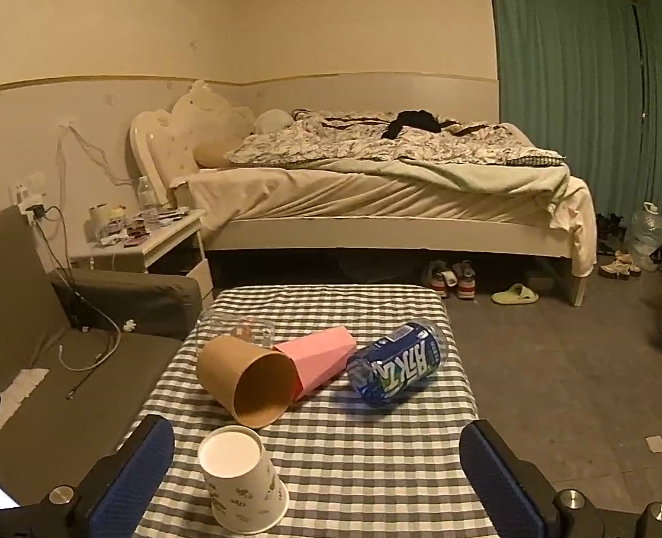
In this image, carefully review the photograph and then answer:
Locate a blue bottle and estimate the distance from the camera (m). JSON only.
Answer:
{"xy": [399, 364], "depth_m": 0.367}

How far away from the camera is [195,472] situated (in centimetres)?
30.3

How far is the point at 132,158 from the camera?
4.987 feet

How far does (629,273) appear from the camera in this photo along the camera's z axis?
1.751 m

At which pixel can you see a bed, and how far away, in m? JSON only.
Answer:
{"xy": [378, 186], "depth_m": 1.477}

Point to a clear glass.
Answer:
(233, 328)

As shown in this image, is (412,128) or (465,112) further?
(465,112)

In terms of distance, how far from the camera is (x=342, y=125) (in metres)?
2.186

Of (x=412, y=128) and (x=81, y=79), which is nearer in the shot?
(x=81, y=79)

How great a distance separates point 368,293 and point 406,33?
2.723m

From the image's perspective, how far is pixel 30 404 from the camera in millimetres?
622

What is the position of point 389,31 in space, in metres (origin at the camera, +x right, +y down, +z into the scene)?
(0.479, -1.930, 2.459)

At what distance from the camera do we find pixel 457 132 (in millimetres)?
2016

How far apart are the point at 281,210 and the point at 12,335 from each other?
1.162 meters

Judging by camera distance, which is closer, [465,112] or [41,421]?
[41,421]

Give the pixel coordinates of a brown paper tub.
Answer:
(248, 379)

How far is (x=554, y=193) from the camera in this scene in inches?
51.81

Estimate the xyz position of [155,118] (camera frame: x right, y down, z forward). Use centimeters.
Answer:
(-85.5, -77.6, 155.7)

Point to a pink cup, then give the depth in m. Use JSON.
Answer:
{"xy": [319, 358], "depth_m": 0.397}

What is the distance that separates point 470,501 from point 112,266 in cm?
125.4

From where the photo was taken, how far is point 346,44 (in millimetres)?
2549

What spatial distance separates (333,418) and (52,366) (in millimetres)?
872
